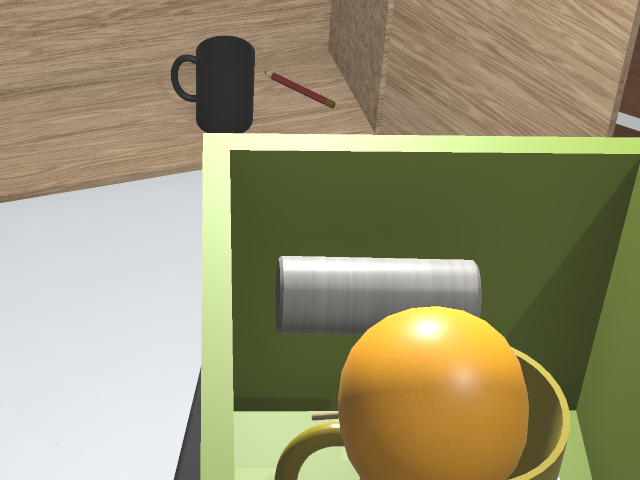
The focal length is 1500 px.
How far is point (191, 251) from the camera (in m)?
1.905
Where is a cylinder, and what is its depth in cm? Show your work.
Location: (367, 291)
Opposite edges: (275, 294), (480, 298)
Apparent size = sqrt((480 - 275)**2 + (298 - 294)**2) = 205 px
Actual size ~ 8.5 cm
Depth = focal length * actual size / apparent size = 1500 * 8.5 / 205 = 62.2 cm
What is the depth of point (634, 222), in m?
0.656
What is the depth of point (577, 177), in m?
0.652
